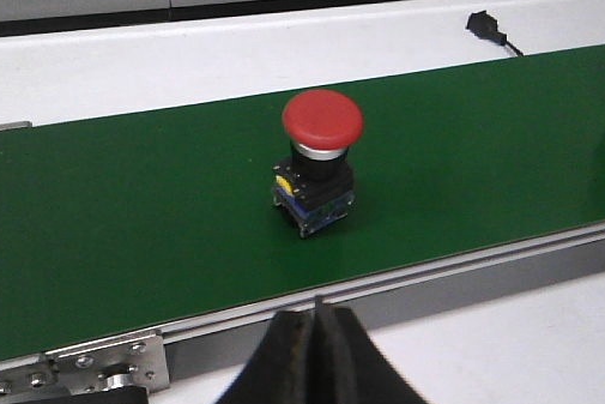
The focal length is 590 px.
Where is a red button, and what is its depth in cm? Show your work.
Position in the image: (321, 119)
Edge pixels: (283, 119), (362, 119)
Size in the image = 362 - 283 = 79 px
True size ≈ 3.6 cm
Depth = focal length · true size / size in the image = 590 · 3.6 / 79 = 26.9 cm
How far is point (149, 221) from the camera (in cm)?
32.2
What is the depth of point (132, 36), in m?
0.520
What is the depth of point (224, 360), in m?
0.344
